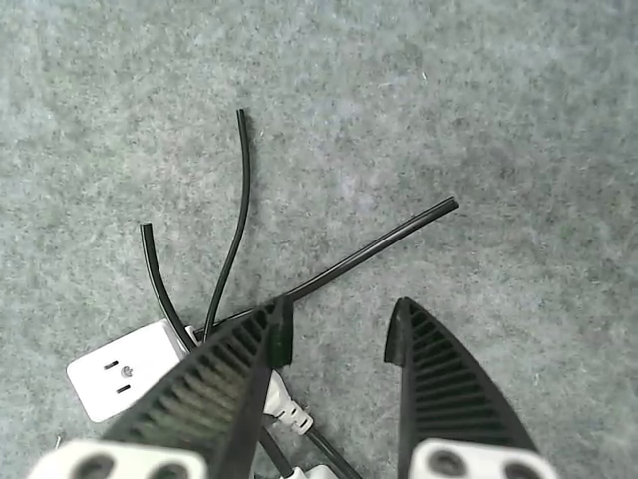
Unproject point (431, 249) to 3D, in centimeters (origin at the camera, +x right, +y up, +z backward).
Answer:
(4.5, -0.4, -19.9)

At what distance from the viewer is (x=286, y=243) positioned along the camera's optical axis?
0.682ft

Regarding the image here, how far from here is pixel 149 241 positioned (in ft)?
0.652

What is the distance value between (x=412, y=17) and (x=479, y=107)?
0.048 m

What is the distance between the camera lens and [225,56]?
205 mm

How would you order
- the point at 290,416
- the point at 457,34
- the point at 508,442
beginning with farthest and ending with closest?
the point at 290,416 > the point at 457,34 > the point at 508,442

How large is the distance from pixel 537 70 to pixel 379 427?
17.1cm

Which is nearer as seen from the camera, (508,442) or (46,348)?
(508,442)

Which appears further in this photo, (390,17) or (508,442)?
(390,17)

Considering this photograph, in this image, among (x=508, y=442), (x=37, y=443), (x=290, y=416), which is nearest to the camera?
(x=508, y=442)

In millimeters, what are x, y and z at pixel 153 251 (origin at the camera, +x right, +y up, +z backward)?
(-78, -5, -200)

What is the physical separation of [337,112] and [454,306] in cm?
10.1

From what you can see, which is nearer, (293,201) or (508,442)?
(508,442)

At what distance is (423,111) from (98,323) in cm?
18.5

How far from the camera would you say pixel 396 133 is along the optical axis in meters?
0.198

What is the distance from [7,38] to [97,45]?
49mm

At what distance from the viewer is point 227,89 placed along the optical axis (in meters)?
0.206

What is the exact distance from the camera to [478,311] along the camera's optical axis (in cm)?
19.8

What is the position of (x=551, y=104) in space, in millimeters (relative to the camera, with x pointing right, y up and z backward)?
(93, 56, -188)

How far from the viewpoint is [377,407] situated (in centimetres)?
20.8

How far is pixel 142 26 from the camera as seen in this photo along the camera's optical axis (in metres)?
0.209

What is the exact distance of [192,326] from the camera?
0.212m

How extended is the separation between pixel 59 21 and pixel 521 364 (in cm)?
26.6
